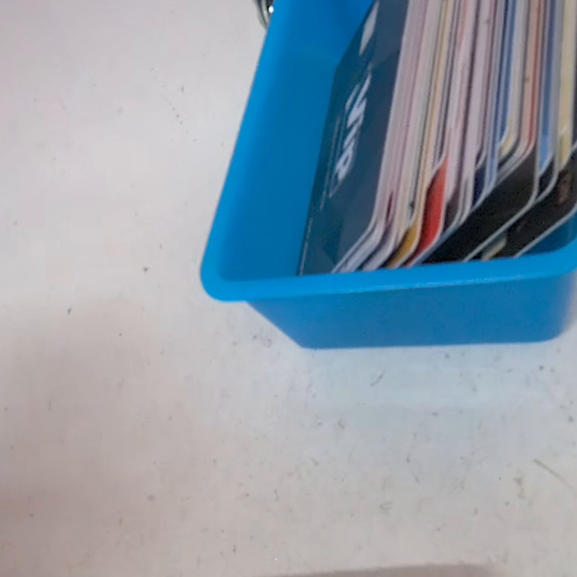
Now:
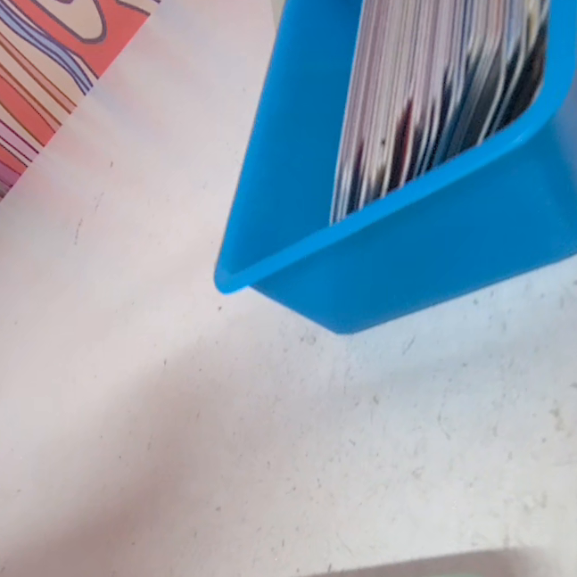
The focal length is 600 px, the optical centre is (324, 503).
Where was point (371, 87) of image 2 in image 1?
[400, 142]
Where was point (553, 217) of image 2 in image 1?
[545, 316]
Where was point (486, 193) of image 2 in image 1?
[505, 289]
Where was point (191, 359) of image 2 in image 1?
[105, 318]
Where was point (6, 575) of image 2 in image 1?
out of view
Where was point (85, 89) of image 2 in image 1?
out of view
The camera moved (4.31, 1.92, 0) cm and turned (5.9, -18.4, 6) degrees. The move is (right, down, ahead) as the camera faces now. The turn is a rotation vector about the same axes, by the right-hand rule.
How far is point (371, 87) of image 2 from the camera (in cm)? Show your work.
Match in image 1: (400, 142)
Lens distortion: small, but non-square pixels can throw off triangulation
Estimated depth ≈ 13.5 cm
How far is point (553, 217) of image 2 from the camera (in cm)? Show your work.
Match in image 1: (545, 316)
Lens distortion: small, but non-square pixels can throw off triangulation
Estimated depth ≈ 12.0 cm
